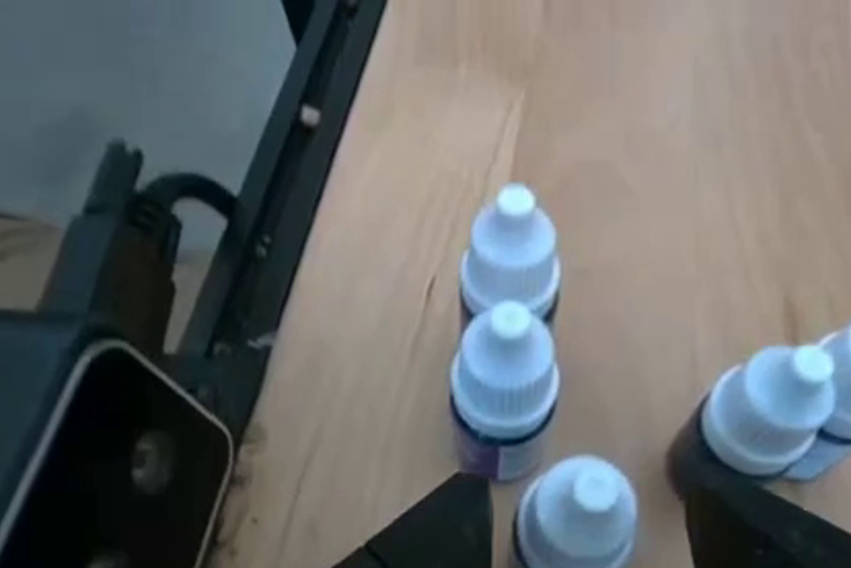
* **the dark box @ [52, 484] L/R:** left
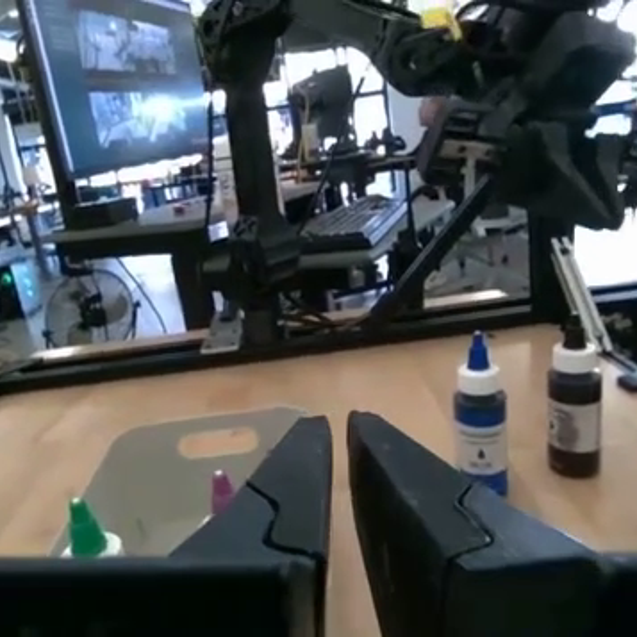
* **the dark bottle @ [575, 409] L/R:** right
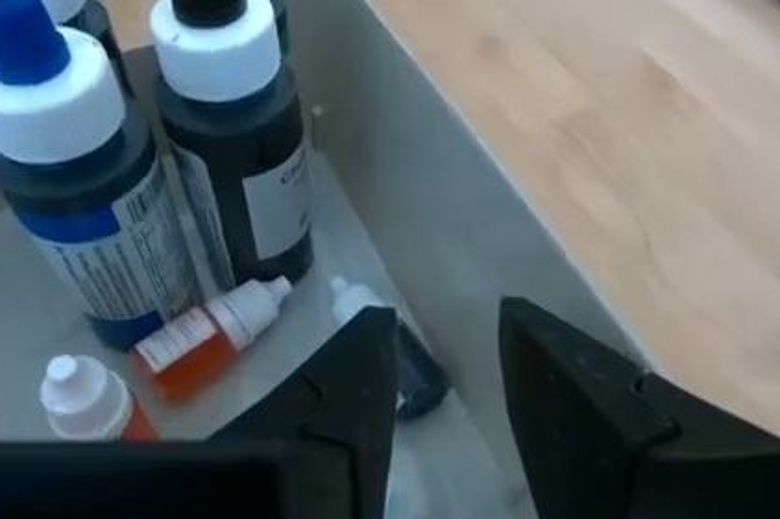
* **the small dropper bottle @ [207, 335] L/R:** left
